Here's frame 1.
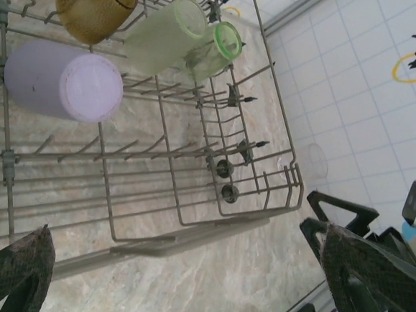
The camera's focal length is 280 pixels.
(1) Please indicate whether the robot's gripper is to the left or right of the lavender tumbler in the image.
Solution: right
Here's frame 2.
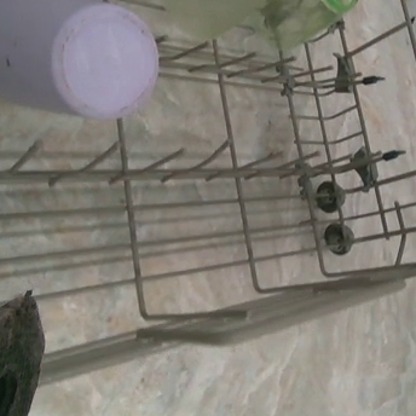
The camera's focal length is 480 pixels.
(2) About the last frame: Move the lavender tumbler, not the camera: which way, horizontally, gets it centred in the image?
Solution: right
